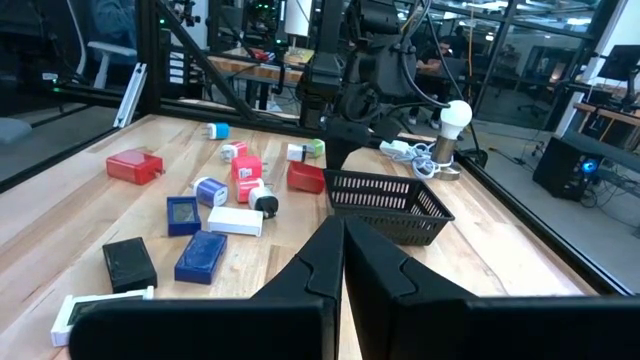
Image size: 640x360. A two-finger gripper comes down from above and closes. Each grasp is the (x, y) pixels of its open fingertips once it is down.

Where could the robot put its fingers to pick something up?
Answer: [[174, 255], [230, 264]]

